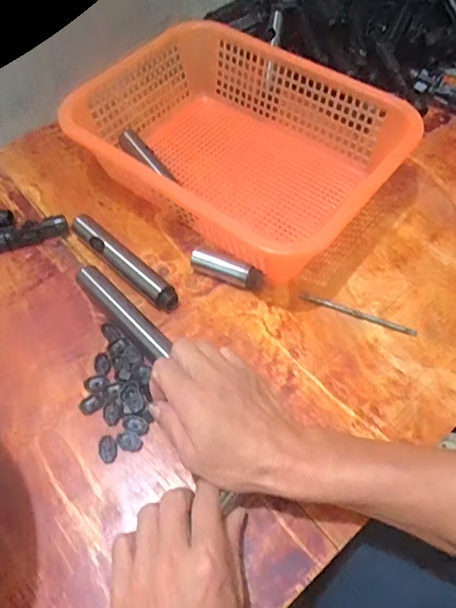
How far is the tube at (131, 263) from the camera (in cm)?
50.8
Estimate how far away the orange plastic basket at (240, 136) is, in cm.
54.3
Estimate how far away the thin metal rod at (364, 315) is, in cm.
47.3
